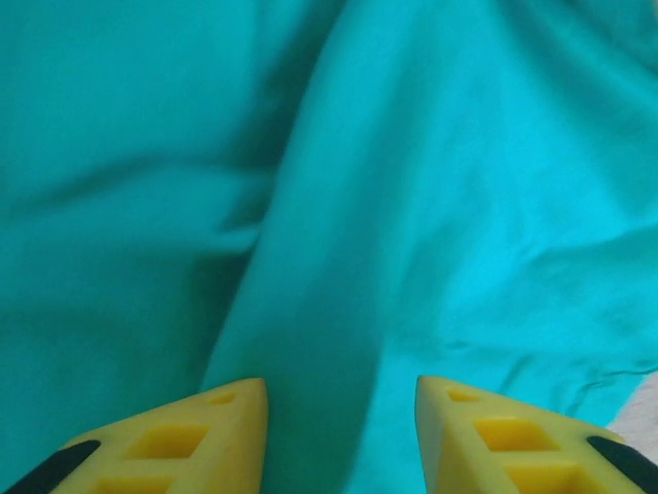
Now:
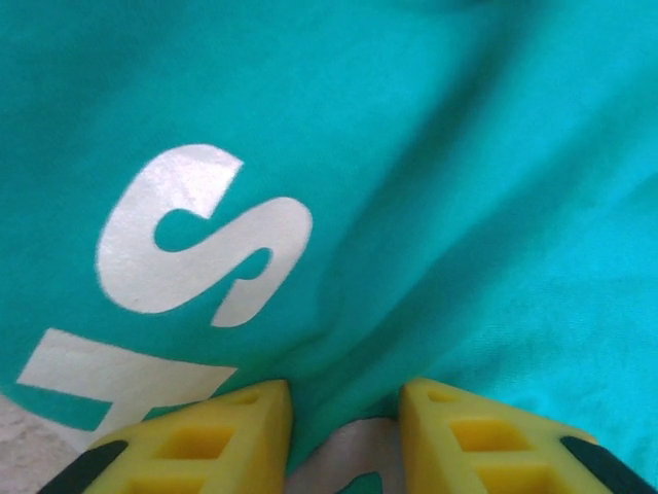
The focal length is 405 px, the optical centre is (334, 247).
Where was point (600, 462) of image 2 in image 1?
on the gripper
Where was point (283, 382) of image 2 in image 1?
on the gripper
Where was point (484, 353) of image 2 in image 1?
out of view
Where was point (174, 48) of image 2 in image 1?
out of view
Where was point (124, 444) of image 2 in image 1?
on the gripper
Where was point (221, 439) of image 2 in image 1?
on the gripper
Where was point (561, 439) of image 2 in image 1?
on the gripper
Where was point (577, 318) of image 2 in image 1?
out of view
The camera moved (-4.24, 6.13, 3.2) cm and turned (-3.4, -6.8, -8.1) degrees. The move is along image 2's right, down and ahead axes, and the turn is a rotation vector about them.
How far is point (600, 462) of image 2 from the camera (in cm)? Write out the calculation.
Same point in image 1: it moves with the camera, so can't triangulate
Depth ≈ 5.6 cm
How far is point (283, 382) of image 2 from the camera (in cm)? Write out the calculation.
Same point in image 1: it moves with the camera, so can't triangulate
Depth ≈ 8.7 cm
